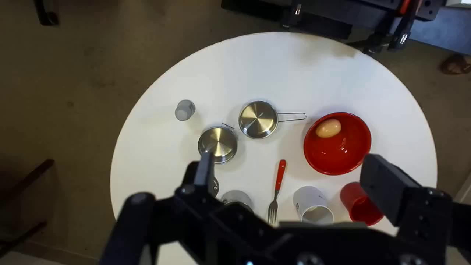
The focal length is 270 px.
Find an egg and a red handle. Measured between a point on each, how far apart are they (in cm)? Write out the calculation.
Egg: pixel (329, 127), depth ≈ 68.1 cm
Red handle: pixel (282, 166), depth ≈ 73.9 cm
Gap across the image ≈ 15.3 cm
Depth gap = 73.9 - 68.1 = 5.8 cm
Total distance = √(gap across the image² + depth gap²) = √(15.3² + 5.8²) = 16.4 cm
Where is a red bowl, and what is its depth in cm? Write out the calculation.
Location: (334, 154)
Opposite edges: (304, 143), (370, 143)
Span in pixels = 370 - 304 = 66 px
True span ≈ 16.8 cm
Distance from the camera = focal length × true span / span in pixels = 270 × 16.8 / 66 = 68.7 cm
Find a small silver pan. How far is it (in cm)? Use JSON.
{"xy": [259, 120], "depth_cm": 70.1}
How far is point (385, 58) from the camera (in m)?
1.34
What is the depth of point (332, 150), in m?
0.73
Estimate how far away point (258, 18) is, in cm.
133.4
